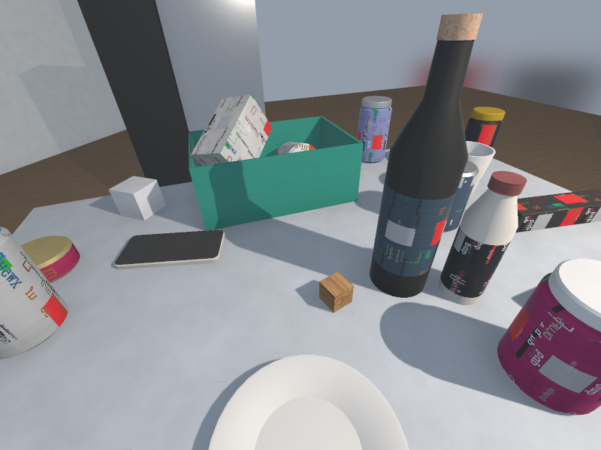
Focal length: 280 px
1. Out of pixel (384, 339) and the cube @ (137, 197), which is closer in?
Pixel (384, 339) is in front.
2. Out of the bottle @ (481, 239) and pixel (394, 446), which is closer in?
Pixel (394, 446) is in front.
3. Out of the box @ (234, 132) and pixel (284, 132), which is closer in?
The box @ (234, 132) is in front.
